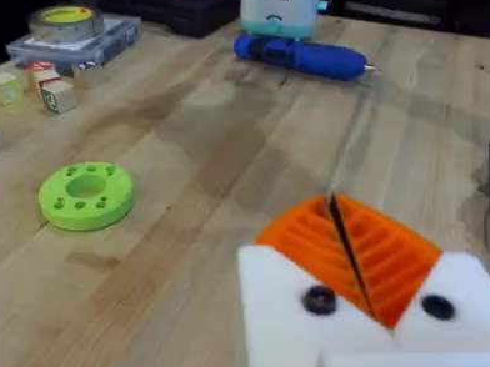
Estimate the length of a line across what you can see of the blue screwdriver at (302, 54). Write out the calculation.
True size ≈ 22.2 cm
Edge pixels: (236, 40), (375, 71)
Size in the image = √((375 - 236)² + (71 - 40)²) = 142 px
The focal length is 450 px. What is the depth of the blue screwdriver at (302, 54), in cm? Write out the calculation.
Distance = focal length × true size / size in the image = 450 × 22.2 / 142 = 70.4 cm
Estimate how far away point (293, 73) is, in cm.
69.7
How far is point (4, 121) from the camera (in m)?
0.571
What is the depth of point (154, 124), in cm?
57.2
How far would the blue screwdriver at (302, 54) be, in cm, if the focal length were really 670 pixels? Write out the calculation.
Distance = focal length × true size / size in the image = 670 × 22.2 / 142 = 104.7 cm
